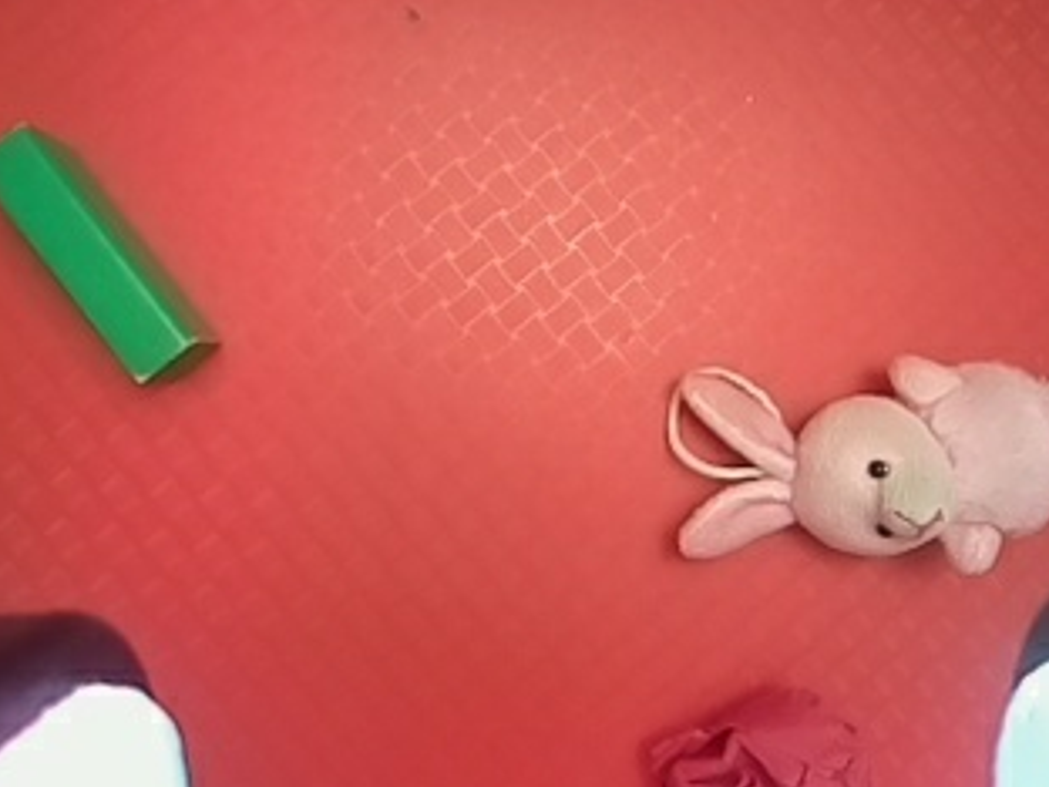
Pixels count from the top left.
What's the overall length of the green block? 0.064 m
Let's figure out how wide the green block is. 0.020 m
